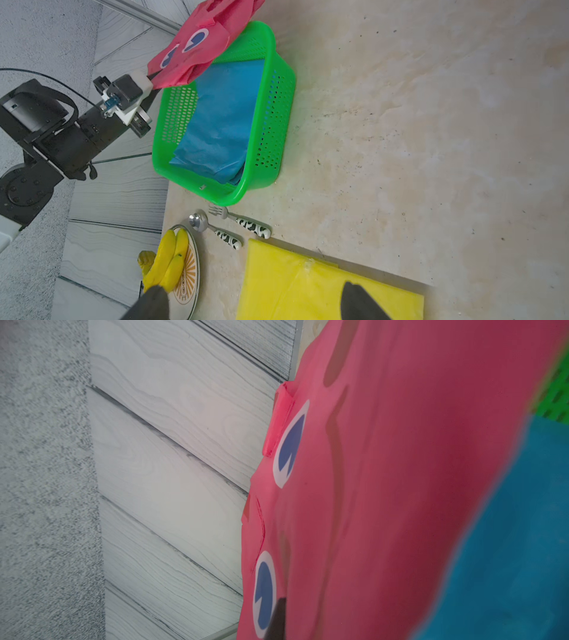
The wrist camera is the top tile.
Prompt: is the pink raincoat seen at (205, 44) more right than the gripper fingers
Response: No

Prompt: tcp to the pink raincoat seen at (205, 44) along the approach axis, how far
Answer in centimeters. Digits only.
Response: 34.8

